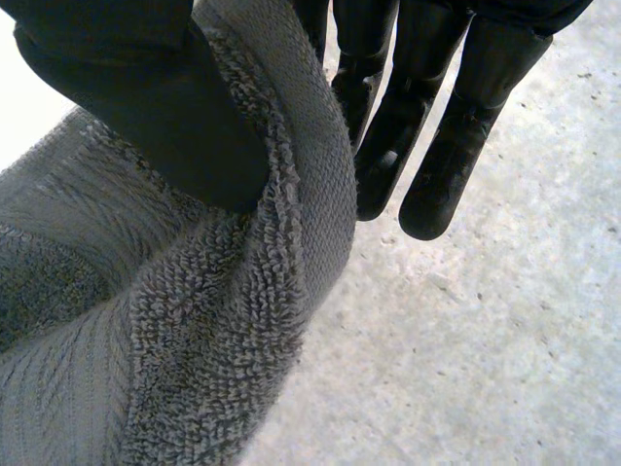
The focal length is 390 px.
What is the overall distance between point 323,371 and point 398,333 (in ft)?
0.495

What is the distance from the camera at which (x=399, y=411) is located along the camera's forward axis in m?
0.657

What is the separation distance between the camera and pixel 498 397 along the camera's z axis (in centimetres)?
64.2

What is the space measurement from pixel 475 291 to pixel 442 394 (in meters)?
0.187

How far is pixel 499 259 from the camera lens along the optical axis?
683 mm

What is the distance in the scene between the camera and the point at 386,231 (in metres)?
0.725

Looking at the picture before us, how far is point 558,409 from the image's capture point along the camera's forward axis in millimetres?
625

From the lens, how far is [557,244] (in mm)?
671

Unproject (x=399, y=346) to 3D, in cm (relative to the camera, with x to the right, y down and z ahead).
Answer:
(15.8, 20.2, 68.3)

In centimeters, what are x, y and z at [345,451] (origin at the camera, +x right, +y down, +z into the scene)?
(5.9, 37.6, 65.8)

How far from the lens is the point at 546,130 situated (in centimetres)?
70.7

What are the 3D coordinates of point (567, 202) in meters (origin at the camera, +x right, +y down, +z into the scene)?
(0.457, -0.054, 0.679)

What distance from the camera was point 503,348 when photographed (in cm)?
65.5

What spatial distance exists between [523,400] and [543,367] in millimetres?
65

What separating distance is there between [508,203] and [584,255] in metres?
0.150

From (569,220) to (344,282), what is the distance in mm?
414

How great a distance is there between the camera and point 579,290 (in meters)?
0.652

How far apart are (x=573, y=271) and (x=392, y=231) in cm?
31.4
